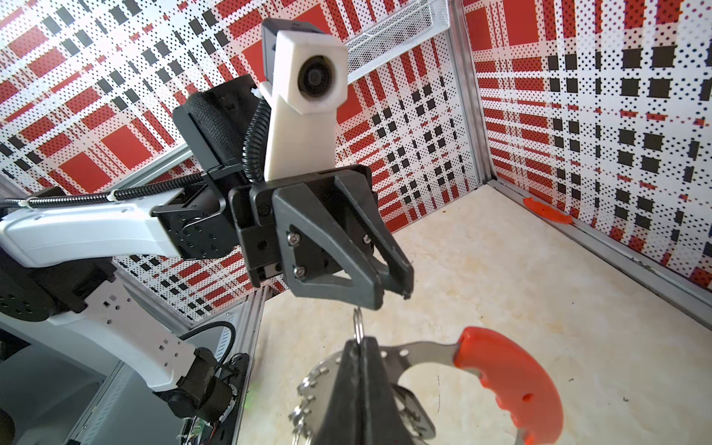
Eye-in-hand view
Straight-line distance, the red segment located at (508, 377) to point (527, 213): 52.7cm.
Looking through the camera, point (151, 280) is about 71.3cm away.
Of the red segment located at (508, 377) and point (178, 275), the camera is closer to the red segment located at (508, 377).
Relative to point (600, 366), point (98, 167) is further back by 25.1cm.
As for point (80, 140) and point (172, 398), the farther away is point (80, 140).
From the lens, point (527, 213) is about 54.7cm away.
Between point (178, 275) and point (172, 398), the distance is 38.0cm.
